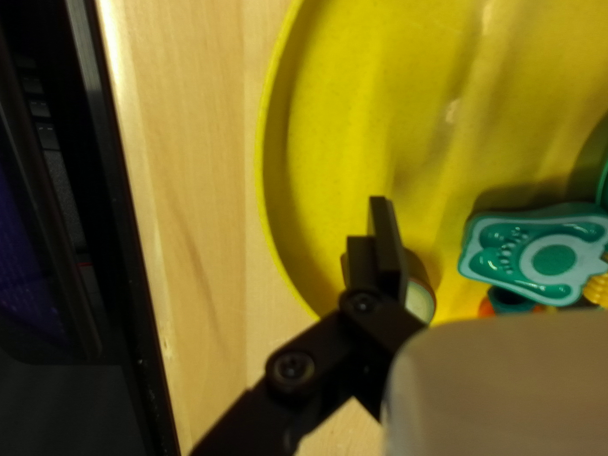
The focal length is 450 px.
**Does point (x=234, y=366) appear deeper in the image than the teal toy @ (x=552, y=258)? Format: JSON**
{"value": true}

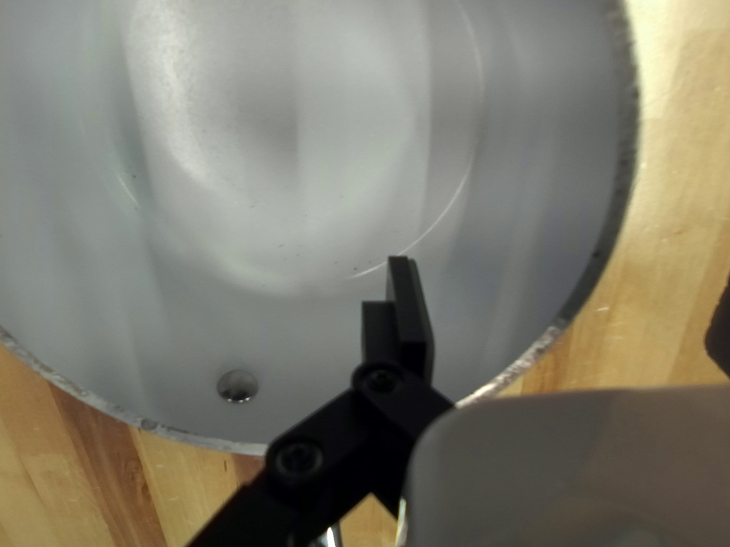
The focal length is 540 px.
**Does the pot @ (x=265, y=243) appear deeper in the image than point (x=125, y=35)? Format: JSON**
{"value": true}

